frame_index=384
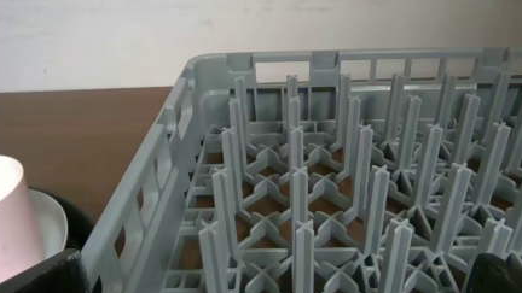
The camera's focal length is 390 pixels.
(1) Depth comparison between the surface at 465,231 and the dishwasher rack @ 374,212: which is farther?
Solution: the surface at 465,231
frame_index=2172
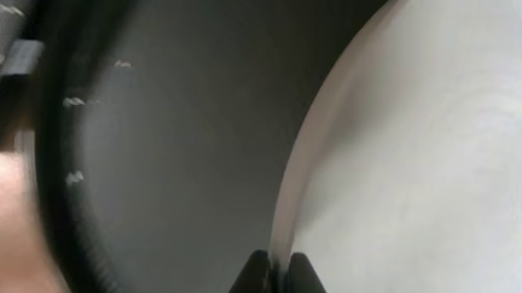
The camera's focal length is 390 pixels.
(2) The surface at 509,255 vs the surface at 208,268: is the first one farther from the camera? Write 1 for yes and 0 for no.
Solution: 0
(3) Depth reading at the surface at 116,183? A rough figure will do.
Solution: 26 centimetres
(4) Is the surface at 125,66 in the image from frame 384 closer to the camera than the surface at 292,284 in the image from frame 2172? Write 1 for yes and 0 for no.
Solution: 0
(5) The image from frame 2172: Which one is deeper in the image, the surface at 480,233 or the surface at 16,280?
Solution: the surface at 16,280
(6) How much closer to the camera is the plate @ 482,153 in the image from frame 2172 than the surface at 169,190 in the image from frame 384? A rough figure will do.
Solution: 21 centimetres
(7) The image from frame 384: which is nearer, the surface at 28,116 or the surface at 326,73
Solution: the surface at 326,73
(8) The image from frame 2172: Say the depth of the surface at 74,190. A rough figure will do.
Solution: 26 centimetres
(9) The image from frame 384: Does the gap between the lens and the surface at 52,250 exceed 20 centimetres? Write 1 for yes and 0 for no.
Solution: 1
